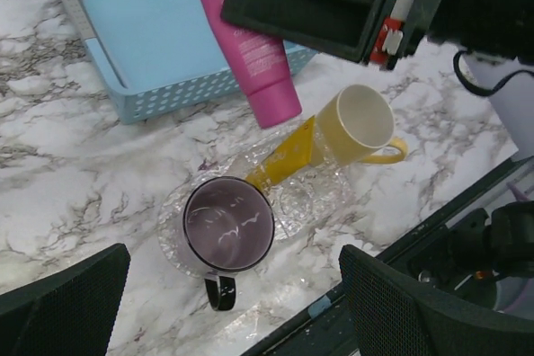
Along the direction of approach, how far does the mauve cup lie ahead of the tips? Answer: 16 centimetres.
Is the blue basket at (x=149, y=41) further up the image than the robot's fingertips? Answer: Yep.
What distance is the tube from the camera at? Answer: 20 centimetres.
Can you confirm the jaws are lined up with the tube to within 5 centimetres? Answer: Yep.
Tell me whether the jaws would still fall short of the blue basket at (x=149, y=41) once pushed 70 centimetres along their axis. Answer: Nope.
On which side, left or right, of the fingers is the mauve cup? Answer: Left.
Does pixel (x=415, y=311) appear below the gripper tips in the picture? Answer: Yep.
